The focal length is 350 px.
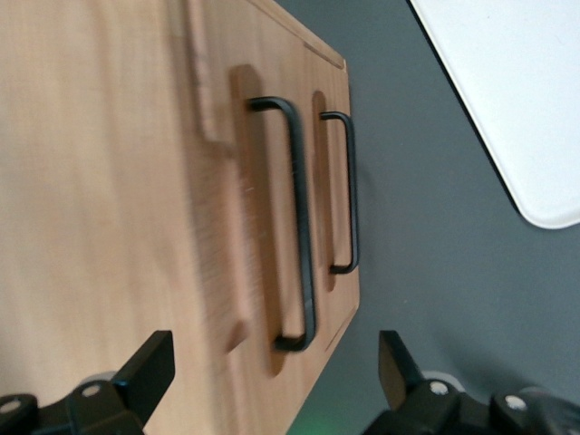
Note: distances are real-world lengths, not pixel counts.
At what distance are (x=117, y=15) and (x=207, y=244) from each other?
129 millimetres

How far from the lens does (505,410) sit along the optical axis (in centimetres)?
8.6

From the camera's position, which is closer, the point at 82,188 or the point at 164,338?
the point at 164,338

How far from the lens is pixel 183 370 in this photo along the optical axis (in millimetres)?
195

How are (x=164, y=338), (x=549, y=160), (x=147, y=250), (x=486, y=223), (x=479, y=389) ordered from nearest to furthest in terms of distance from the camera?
(x=164, y=338), (x=147, y=250), (x=549, y=160), (x=486, y=223), (x=479, y=389)

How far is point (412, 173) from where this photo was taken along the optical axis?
45.3cm

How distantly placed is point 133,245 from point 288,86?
0.566ft

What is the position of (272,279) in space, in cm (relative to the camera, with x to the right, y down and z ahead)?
(-1.6, 4.4, 25.0)

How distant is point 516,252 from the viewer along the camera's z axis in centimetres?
41.9

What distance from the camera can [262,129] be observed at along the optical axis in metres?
0.240

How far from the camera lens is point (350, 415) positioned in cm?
56.0

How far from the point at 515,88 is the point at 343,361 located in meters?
0.439

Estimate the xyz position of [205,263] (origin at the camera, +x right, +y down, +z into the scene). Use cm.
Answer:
(-4.8, 2.4, 18.7)

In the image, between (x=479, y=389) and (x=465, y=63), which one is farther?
(x=479, y=389)

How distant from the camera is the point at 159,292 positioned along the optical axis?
0.196 m

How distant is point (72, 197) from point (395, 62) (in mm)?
390

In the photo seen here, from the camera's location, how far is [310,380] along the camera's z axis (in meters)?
0.324

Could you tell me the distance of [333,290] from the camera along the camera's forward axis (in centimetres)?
38.8

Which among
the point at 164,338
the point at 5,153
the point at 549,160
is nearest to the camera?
the point at 164,338

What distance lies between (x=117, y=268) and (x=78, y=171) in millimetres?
64

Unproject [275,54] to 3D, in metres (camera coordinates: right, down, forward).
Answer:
(-0.014, -0.124, 0.263)

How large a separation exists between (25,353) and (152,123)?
21.7 centimetres

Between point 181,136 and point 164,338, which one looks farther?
point 181,136
